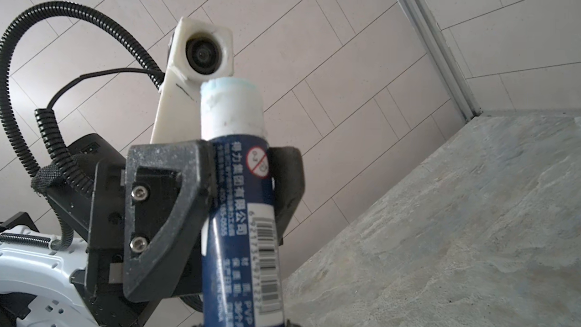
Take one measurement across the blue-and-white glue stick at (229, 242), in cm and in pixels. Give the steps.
Actual size: about 2.4 cm
Edge pixels: (202, 243), (277, 242)
Size in pixels = sqrt((277 - 202)^2 + (243 - 242)^2) = 75 px
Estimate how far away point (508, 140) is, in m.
0.571
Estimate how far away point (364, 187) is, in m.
0.760
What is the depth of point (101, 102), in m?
0.661
